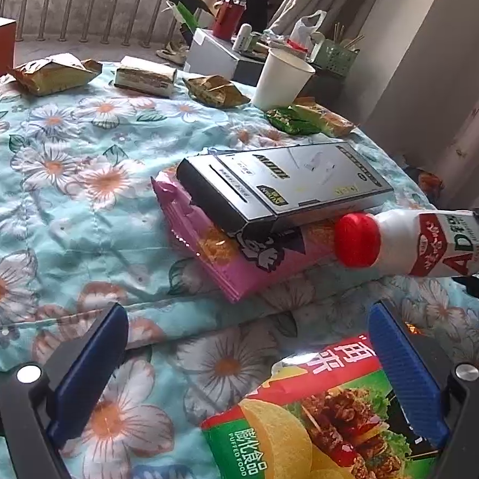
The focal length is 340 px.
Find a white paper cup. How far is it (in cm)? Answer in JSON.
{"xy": [283, 80], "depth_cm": 42.6}
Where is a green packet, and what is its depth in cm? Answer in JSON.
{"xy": [303, 121], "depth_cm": 44.9}
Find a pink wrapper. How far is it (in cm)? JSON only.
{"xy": [242, 263], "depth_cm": 19.9}
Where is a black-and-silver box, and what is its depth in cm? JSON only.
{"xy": [286, 186], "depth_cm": 24.7}
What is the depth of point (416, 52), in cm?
118.4
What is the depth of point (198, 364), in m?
0.174
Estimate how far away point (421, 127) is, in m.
1.633
